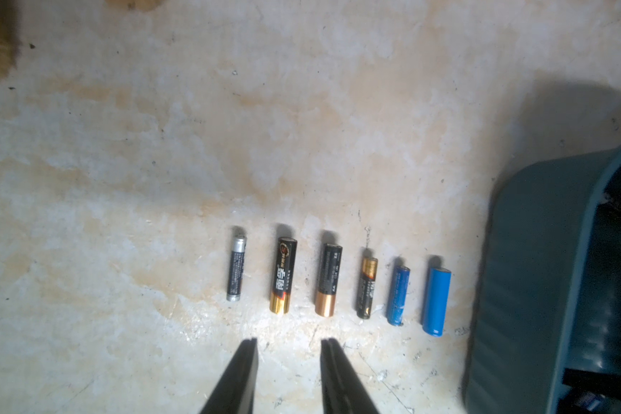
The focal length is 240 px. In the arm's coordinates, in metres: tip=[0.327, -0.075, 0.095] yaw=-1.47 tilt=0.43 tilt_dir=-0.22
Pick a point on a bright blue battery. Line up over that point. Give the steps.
Bright blue battery: at (440, 275)
Where the gripper would land: (282, 287)
Error right in the image ≈ 0.120 m
Error up in the image ≈ 0.003 m
Image right, in the arm's axes = (cos(yaw), sin(yaw)) = (cos(-1.47), sin(-1.47)) = (0.101, -0.995)
Image up, in the arm's axes = (-sin(yaw), cos(yaw)) = (0.995, 0.101)
Move = error right × image right + error up × image up = 0.120 × (0.101, -0.995) + 0.003 × (0.995, 0.101) = (0.015, -0.119) m
Target = tip + move = (0.327, -0.075) + (0.015, -0.119) = (0.342, -0.194) m
Distance to move = √(0.015² + (-0.119)²) = 0.120 m
Lined up before the move (within 0.02 m)? 0.120 ≥ 0.02, so no
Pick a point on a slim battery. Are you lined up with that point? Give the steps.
Slim battery: at (286, 253)
Where the gripper would land: (282, 287)
Error right in the image ≈ 0.002 m
Error up in the image ≈ 0.022 m
Image right, in the arm's axes = (cos(yaw), sin(yaw)) = (cos(-1.47), sin(-1.47)) = (0.101, -0.995)
Image up, in the arm's axes = (-sin(yaw), cos(yaw)) = (0.995, 0.101)
Move = error right × image right + error up × image up = 0.002 × (0.101, -0.995) + 0.022 × (0.995, 0.101) = (0.022, 0.000) m
Target = tip + move = (0.327, -0.075) + (0.022, 0.000) = (0.349, -0.075) m
Distance to move = √(0.022² + 0.000²) = 0.022 m
Lined up (within 0.02 m)? 0.022 ≥ 0.02, so no
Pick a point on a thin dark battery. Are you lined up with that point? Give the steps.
Thin dark battery: at (369, 268)
Where the gripper would land: (282, 287)
Error right in the image ≈ 0.064 m
Error up in the image ≈ 0.009 m
Image right, in the arm's axes = (cos(yaw), sin(yaw)) = (cos(-1.47), sin(-1.47)) = (0.101, -0.995)
Image up, in the arm's axes = (-sin(yaw), cos(yaw)) = (0.995, 0.101)
Move = error right × image right + error up × image up = 0.064 × (0.101, -0.995) + 0.009 × (0.995, 0.101) = (0.015, -0.063) m
Target = tip + move = (0.327, -0.075) + (0.015, -0.063) = (0.342, -0.138) m
Distance to move = √(0.015² + (-0.063)²) = 0.065 m
Lined up (within 0.02 m)? 0.065 ≥ 0.02, so no
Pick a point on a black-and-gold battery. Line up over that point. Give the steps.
Black-and-gold battery: at (330, 260)
Where the gripper would land: (282, 287)
Error right in the image ≈ 0.034 m
Error up in the image ≈ 0.017 m
Image right, in the arm's axes = (cos(yaw), sin(yaw)) = (cos(-1.47), sin(-1.47)) = (0.101, -0.995)
Image up, in the arm's axes = (-sin(yaw), cos(yaw)) = (0.995, 0.101)
Move = error right × image right + error up × image up = 0.034 × (0.101, -0.995) + 0.017 × (0.995, 0.101) = (0.020, -0.032) m
Target = tip + move = (0.327, -0.075) + (0.020, -0.032) = (0.347, -0.107) m
Distance to move = √(0.020² + (-0.032)²) = 0.038 m
Lined up before the move (within 0.02 m)? 0.038 ≥ 0.02, so no
